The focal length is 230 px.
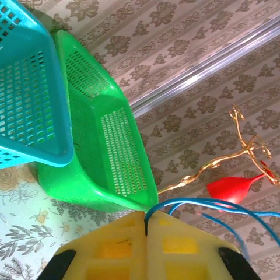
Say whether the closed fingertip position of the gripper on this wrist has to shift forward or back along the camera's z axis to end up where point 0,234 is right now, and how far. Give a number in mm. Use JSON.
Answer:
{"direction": "forward", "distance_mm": 163}

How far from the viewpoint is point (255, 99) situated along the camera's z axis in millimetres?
707

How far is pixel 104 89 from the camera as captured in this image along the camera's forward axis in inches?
24.25

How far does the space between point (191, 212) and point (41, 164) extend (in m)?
0.517

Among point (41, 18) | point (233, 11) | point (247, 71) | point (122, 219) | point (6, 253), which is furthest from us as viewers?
point (247, 71)

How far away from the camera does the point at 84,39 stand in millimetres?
533

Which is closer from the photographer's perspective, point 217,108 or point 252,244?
point 252,244

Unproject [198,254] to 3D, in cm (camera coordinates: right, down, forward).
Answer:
(1.6, 3.1, 6.1)

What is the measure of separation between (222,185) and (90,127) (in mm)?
391

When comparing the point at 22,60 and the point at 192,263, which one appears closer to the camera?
the point at 192,263

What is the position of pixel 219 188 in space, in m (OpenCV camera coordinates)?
(0.222, 0.134, 0.628)

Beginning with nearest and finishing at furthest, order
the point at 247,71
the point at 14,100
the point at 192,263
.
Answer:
the point at 192,263
the point at 14,100
the point at 247,71

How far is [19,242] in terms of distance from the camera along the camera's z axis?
27.1cm

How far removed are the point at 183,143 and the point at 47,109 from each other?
0.547 m

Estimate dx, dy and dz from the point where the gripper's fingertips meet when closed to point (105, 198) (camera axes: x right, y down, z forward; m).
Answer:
(-0.050, 0.044, 0.213)

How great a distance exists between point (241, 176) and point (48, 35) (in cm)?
61.3

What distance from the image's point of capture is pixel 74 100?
0.562 m

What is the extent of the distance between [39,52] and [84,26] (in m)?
0.194

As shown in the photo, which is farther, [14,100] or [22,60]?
[22,60]

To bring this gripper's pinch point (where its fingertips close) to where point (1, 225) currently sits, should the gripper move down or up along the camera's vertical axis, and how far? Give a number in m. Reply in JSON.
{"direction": "down", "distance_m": 0.064}

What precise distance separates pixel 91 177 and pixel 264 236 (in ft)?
1.648

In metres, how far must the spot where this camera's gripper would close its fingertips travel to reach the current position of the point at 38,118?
0.251

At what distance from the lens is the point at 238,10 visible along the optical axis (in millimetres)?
626

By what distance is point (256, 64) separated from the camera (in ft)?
2.393

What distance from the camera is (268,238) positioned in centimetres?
61.1

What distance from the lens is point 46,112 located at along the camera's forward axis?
11.66 inches

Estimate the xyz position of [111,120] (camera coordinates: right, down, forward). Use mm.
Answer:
(-78, -53, 615)
